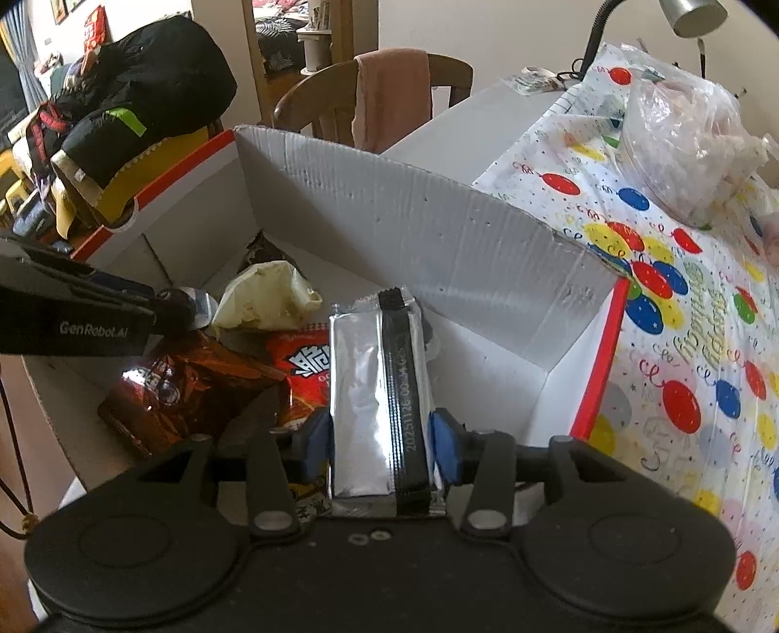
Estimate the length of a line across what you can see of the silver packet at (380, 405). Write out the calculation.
Physical span: about 4.0 cm
Edge pixels: (330, 412), (431, 399)
Apparent span = sqrt((431 - 330)^2 + (412 - 399)^2) = 102 px
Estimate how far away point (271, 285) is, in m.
0.22
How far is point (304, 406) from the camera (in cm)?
18.0
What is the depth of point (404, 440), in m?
0.13
